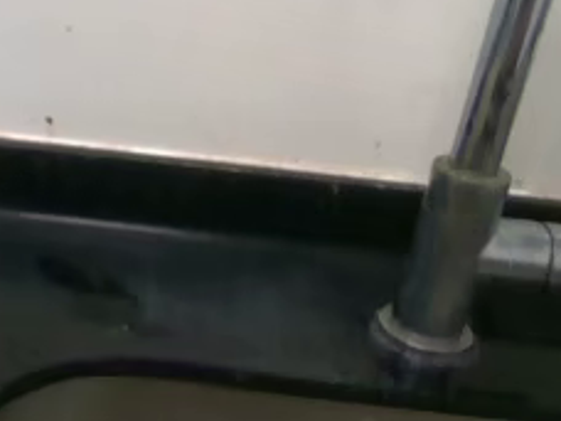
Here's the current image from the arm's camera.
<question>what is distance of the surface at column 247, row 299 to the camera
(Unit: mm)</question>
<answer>460 mm</answer>
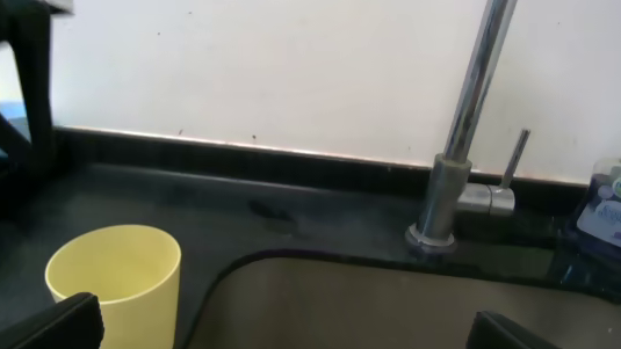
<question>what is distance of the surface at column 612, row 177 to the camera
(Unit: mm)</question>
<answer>450 mm</answer>
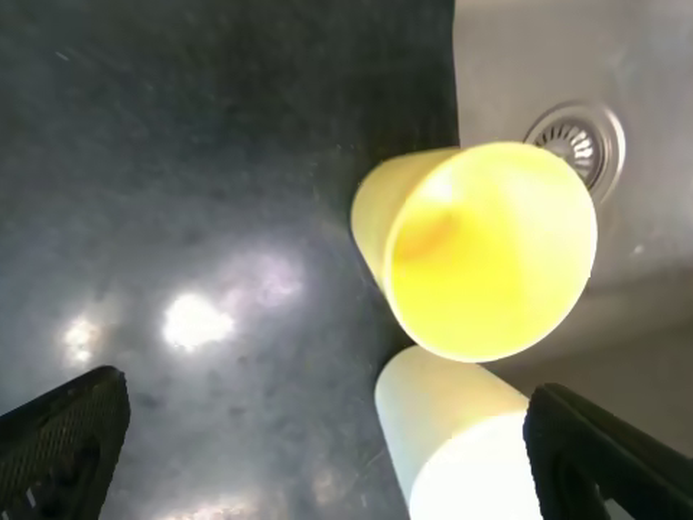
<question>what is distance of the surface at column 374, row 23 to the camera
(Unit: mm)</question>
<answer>218 mm</answer>
